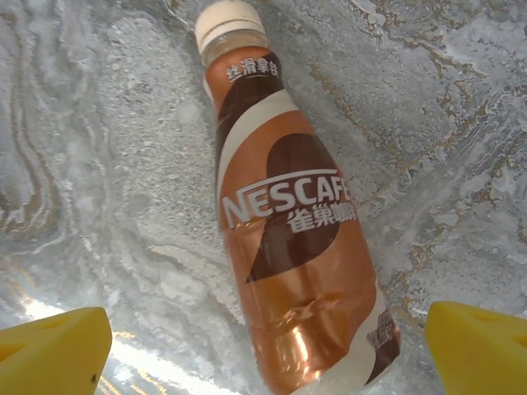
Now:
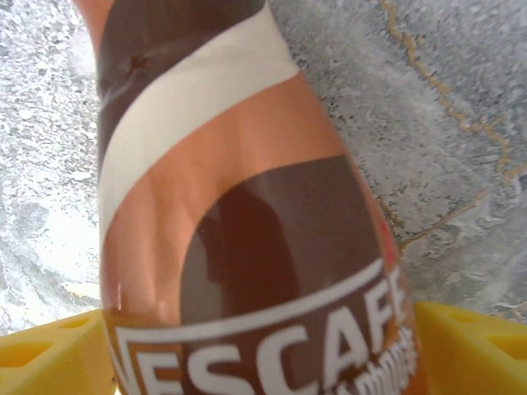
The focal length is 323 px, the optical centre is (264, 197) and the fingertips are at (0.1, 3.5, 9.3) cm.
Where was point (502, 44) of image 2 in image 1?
[387, 109]
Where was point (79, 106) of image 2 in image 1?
[178, 138]
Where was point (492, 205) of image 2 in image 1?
[398, 185]
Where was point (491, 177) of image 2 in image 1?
[395, 170]
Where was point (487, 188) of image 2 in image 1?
[394, 176]
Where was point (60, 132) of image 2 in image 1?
[165, 152]
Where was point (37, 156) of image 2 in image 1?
[149, 166]
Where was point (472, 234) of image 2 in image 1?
[391, 202]
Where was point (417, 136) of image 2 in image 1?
[356, 151]
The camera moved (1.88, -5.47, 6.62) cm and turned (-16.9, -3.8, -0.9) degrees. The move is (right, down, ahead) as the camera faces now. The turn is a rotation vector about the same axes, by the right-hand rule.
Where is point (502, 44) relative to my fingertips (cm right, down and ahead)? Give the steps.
Same point in image 1: (387, 109)
Lens distortion: small
Corrected for the turn = (387, 109) rotated by (16.9, 3.8, 0.9) degrees = (434, -8)
Shift in x = 434 − 502 = -68 px
Pixels from centre = 434 − 264 = 170 px
Depth = (focal length × move right − pixels from centre × move ahead) ÷ shift = (323 × 1.88 − 170 × 6.62) ÷ (-68) = (607.24 − 1125.4) ÷ (-68) = -518.16 ÷ (-68) = 7.6 cm
Right of the camera = (x − centre x) × depth ÷ focal length = (502 − 264) × 7.6 ÷ 323 = 5.6 cm
Down from the camera = (y − centre y) × depth ÷ focal length = (44 − 197) × 7.6 ÷ 323 = -3.6 cm
Offset = (right, down, depth) − fingertips = (5.6, -3.6, 7.6) − (0.1, 3.5, 9.3) = (5.5, -7.1, -1.7) cm
Between the fingers? no
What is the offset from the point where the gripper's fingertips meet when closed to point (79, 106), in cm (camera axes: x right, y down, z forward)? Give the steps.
Same point in image 1: (178, 138)
Lens distortion: small
Corrected for the turn = (178, 138) rotated by (16.9, 3.8, 0.9) degrees = (195, 31)
Shift in x = 195 − 79 = 116 px
Pixels from centre = 195 − 264 = -69 px
Depth = (focal length × move right − pixels from centre × move ahead) ÷ shift = (323 × 1.88 − (-69) × 6.62) ÷ 116 = (607.24 − (-456.78)) ÷ 116 = 1064.02 ÷ 116 = 9.2 cm
Right of the camera = (x − centre x) × depth ÷ focal length = (79 − 264) × 9.2 ÷ 323 = -5.3 cm
Down from the camera = (y − centre y) × depth ÷ focal length = (106 − 197) × 9.2 ÷ 323 = -2.6 cm
Offset = (right, down, depth) − fingertips = (-5.3, -2.6, 9.2) − (0.1, 3.5, 9.3) = (-5.4, -6.1, -0.1) cm
Between the fingers? no
